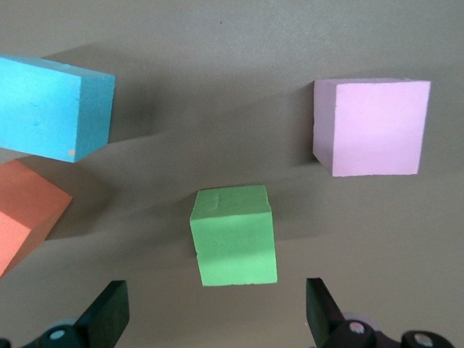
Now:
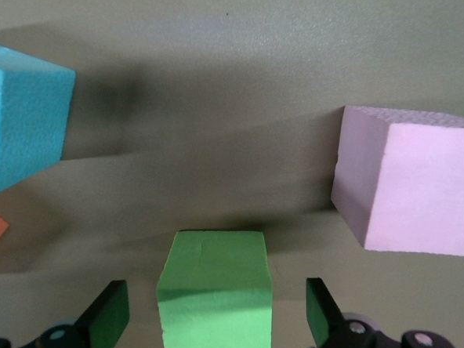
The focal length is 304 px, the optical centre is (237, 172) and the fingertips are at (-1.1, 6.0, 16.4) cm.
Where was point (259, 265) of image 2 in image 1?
[262, 202]
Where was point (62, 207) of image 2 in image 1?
[110, 179]
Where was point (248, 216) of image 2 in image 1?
[251, 173]
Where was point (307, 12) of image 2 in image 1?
[278, 14]
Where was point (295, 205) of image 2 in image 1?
[286, 161]
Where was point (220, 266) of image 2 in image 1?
[234, 205]
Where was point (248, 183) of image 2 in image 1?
[249, 147]
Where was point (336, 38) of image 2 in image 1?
[302, 31]
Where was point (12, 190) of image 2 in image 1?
[73, 169]
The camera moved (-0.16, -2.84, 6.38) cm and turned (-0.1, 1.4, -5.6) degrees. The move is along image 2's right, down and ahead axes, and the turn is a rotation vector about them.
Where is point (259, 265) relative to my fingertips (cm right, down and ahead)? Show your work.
Same point in image 1: (262, 202)
Lens distortion: small
Corrected for the turn = (262, 202) rotated by (0.1, -1.4, 5.6) degrees = (252, 203)
Parallax in y = 203 - 265 = -62 px
Pixels from centre = 203 - 172 = 31 px
Depth = (focal length * move down - pixels from centre * move ahead) / parallax = (304 * (-2.84) - 31 * 6.38) / (-62) = (-863.36 - 197.78) / (-62) = -1061.14 / (-62) = 17.1 cm
Right of the camera = (x - centre x) * depth / focal length = (259 - 237) * 17.1 / 304 = 1.2 cm
Down from the camera = (y - centre y) * depth / focal length = (265 - 172) * 17.1 / 304 = 5.2 cm
From the fingertips = (right, down, depth) - fingertips = (1.2, 5.2, 17.1) - (-1.1, 6.0, 16.4) = (2.3, -0.8, 0.7) cm
Between the fingers? maybe
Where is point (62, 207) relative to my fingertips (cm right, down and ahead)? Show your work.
Same point in image 1: (110, 179)
Lens distortion: small
Corrected for the turn = (110, 179) rotated by (0.1, -1.4, 5.6) degrees = (101, 166)
Parallax in y = 166 - 207 = -41 px
Pixels from centre = 166 - 172 = -6 px
Depth = (focal length * move down - pixels from centre * move ahead) / parallax = (304 * (-2.84) - (-6) * 6.38) / (-41) = (-863.36 - (-38.28)) / (-41) = -825.08 / (-41) = 20.1 cm
Right of the camera = (x - centre x) * depth / focal length = (62 - 237) * 20.1 / 304 = -11.6 cm
Down from the camera = (y - centre y) * depth / focal length = (207 - 172) * 20.1 / 304 = 2.3 cm
From the fingertips = (right, down, depth) - fingertips = (-11.6, 2.3, 20.1) - (-1.1, 6.0, 16.4) = (-10.5, -3.7, 3.7) cm
Between the fingers? no
